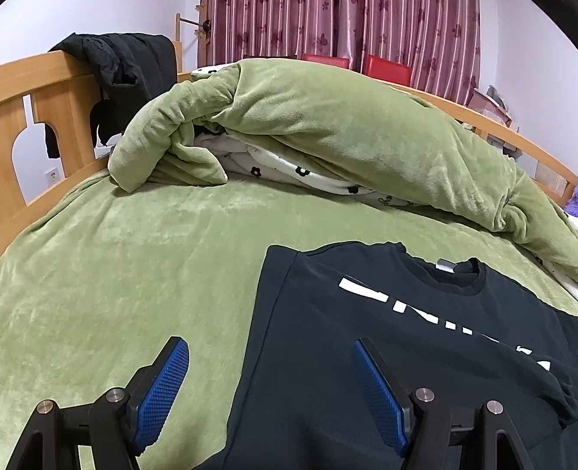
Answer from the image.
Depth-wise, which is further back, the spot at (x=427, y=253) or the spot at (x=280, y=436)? spot at (x=427, y=253)
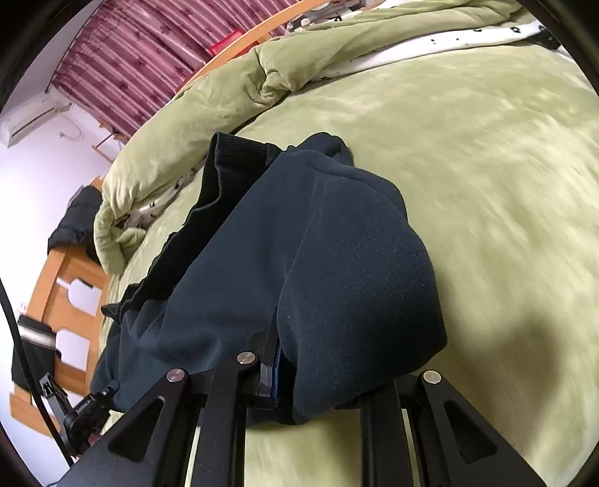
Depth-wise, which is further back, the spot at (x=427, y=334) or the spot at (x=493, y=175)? spot at (x=493, y=175)
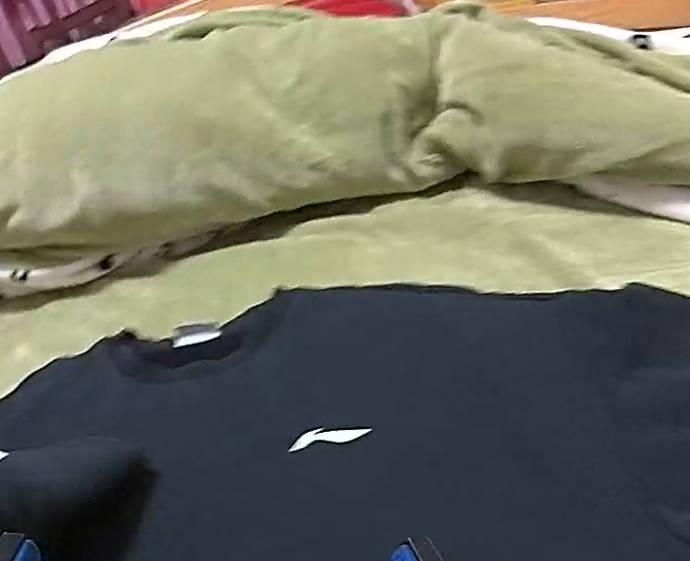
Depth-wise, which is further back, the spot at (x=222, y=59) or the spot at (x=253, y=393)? spot at (x=222, y=59)
